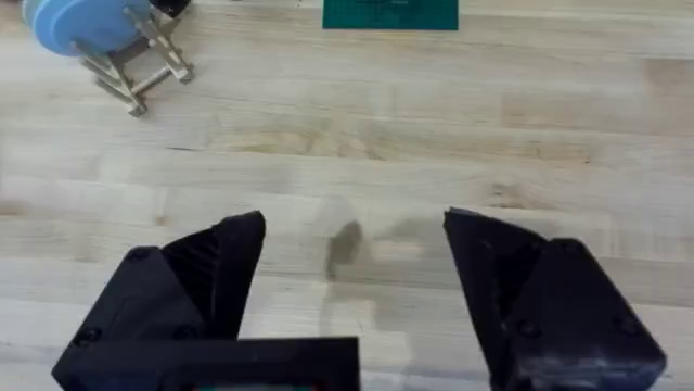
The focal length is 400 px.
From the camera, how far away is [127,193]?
0.454 m

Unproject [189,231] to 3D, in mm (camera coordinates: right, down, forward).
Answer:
(-182, 47, 444)

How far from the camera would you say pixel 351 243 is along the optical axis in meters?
0.432

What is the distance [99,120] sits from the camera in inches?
18.51

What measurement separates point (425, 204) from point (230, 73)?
27.6cm

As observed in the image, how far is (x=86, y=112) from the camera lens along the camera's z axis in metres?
0.472

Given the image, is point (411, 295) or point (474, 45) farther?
point (474, 45)

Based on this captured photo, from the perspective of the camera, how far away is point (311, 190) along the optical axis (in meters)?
0.444

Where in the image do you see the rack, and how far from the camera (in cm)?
(136, 67), 47.7 cm

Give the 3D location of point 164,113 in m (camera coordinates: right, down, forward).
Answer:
(-0.221, -0.090, 0.467)

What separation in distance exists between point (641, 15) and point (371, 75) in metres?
0.320

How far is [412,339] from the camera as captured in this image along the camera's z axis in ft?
1.356

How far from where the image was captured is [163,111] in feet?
1.535

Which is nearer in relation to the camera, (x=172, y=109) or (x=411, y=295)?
(x=411, y=295)

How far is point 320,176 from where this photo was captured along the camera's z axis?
446mm

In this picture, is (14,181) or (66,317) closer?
(66,317)

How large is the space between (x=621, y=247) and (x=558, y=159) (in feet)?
0.366

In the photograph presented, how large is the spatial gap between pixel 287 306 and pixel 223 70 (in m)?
0.285
